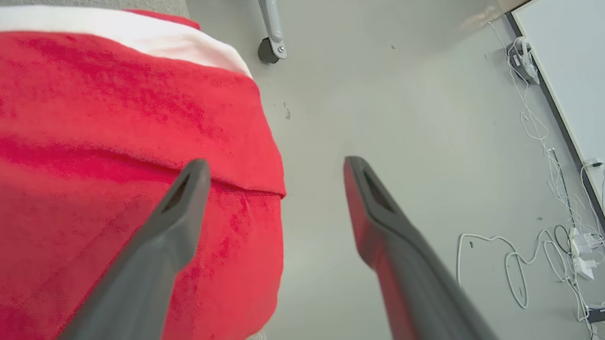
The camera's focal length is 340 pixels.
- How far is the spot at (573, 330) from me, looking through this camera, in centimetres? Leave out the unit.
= 179.6
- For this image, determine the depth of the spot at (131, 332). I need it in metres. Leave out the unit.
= 0.059
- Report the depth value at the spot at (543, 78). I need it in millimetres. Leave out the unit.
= 2960
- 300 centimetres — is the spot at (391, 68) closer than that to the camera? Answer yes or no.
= yes
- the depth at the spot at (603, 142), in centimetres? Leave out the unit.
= 271.4
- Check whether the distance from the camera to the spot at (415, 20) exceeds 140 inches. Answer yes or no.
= no
